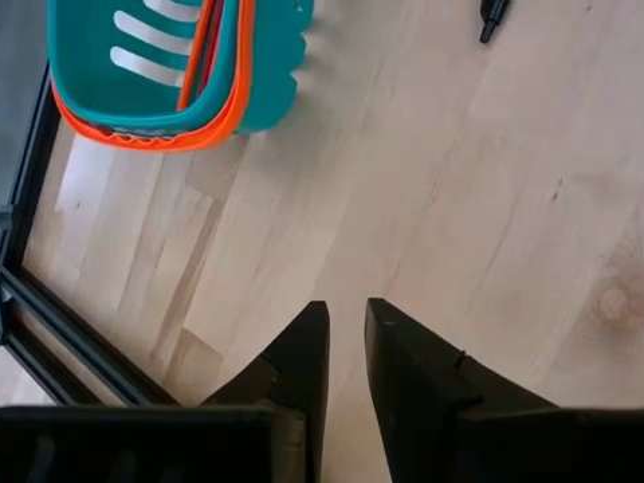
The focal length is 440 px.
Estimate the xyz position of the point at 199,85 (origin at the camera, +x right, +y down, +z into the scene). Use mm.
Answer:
(-97, -122, 335)

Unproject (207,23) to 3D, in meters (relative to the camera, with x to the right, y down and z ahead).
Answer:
(-0.091, -0.171, 0.336)

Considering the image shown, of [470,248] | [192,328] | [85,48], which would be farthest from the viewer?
[192,328]

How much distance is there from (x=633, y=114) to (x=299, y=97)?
0.627 feet

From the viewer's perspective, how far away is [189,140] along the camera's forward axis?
0.775ft

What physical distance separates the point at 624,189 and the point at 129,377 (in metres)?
0.368

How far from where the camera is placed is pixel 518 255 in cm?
24.0

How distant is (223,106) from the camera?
220 millimetres

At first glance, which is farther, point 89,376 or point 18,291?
point 18,291

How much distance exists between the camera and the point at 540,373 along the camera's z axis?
23.3 centimetres

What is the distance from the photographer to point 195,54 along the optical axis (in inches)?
13.20

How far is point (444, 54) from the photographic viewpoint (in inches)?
10.23

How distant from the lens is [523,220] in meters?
0.239

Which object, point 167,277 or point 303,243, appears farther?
point 167,277

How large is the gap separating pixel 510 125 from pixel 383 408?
20.4 centimetres

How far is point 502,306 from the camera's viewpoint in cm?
24.3

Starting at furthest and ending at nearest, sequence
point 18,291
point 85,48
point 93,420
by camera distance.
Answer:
1. point 18,291
2. point 85,48
3. point 93,420

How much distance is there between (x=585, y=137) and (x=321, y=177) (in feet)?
0.494

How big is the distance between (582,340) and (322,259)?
15.2cm

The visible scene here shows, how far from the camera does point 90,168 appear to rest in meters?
0.406

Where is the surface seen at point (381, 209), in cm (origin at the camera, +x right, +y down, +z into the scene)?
(3.7, -2.0, 27.5)

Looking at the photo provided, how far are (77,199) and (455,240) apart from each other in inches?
14.14

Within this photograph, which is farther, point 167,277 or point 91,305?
point 91,305
